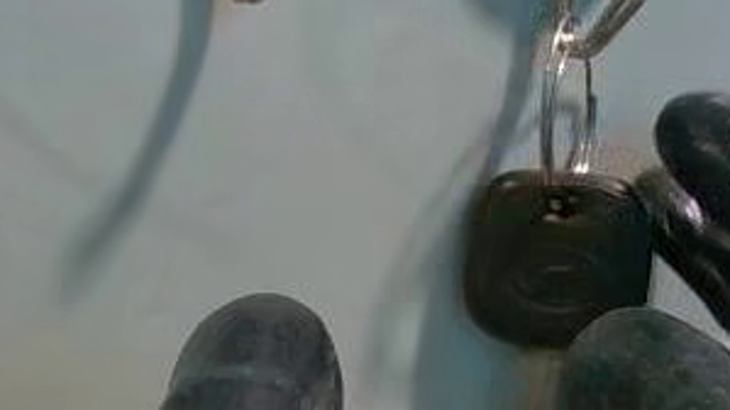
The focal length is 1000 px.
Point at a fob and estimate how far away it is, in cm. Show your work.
Location: (560, 250)
Endpoints: (467, 259), (650, 259)
Size in the image = 650 - 467 = 183 px
Physical size ≈ 3.4 cm
Distance from the camera = focal length × physical size / size in the image = 1000 × 3.4 / 183 = 18.6 cm
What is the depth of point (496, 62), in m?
0.187
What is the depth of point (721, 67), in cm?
21.3
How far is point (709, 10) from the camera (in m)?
0.207
